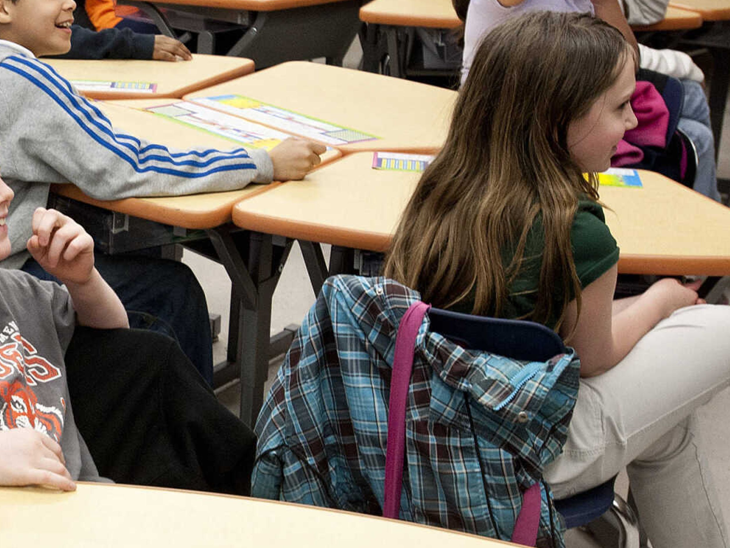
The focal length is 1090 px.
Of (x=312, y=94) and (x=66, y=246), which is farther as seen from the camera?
(x=312, y=94)

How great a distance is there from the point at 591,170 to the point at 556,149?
10 centimetres

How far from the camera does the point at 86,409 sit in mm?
1403

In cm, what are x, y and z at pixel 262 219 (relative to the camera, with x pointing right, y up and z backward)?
(-16, 9, -173)

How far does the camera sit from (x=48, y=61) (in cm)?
256

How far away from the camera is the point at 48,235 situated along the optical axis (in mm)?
1342

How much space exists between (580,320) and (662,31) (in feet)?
7.59

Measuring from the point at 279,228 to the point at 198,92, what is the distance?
30.9 inches

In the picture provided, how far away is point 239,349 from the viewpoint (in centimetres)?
258

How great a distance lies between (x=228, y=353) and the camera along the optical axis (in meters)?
2.60

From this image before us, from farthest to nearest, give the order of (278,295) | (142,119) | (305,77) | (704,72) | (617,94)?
(704,72) > (278,295) > (305,77) > (142,119) > (617,94)

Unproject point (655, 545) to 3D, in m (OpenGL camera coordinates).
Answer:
(0.44, -0.41, -1.70)

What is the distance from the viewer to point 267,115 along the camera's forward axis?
2239 millimetres

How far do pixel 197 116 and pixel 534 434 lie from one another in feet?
3.78

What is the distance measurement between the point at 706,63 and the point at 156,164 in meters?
4.50

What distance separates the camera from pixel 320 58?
4.48 metres

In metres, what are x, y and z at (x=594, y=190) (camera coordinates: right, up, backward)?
(0.31, 0.11, -1.50)

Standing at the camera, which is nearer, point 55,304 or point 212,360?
point 55,304

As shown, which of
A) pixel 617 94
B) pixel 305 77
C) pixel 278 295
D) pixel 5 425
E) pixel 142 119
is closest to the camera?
pixel 5 425

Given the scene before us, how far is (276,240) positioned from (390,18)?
57.0 inches

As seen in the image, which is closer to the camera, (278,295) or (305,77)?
(305,77)

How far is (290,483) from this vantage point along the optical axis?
1363 mm

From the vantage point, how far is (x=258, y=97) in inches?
93.8
